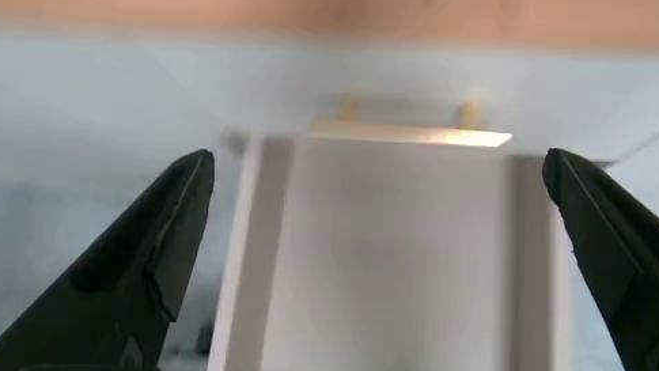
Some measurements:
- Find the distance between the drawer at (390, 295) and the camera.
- 60.6 cm
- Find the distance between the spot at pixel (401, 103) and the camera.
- 33.1 cm
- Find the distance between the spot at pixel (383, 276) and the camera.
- 61.2 cm
